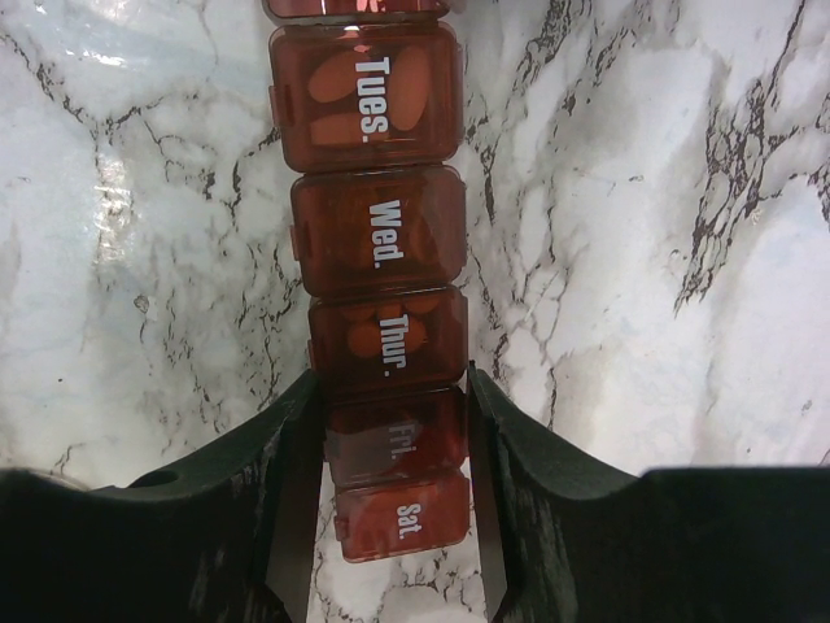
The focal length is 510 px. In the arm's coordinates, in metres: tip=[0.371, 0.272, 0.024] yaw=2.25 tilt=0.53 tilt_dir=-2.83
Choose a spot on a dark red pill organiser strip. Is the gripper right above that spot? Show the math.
Dark red pill organiser strip: pixel (367, 77)
Where the gripper would land: (397, 381)
Gap right in the image ≈ -0.006 m
Gap up in the image ≈ 0.080 m
Image right, in the arm's axes = (cos(yaw), sin(yaw)) = (cos(2.25), sin(2.25)) = (-0.628, 0.778)
Image up, in the arm's axes = (-sin(yaw), cos(yaw)) = (-0.778, -0.628)
Move = gap right × image right + gap up × image up = -0.006 × (-0.628, 0.778) + 0.080 × (-0.778, -0.628) = (-0.058, -0.055) m
New position = tip + move = (0.371, 0.272) + (-0.058, -0.055) = (0.313, 0.217) m
Distance to move = √((-0.058)² + (-0.055)²) = 0.080 m
Lined up (within 0.02 m)? 0.080 ≥ 0.02, so no
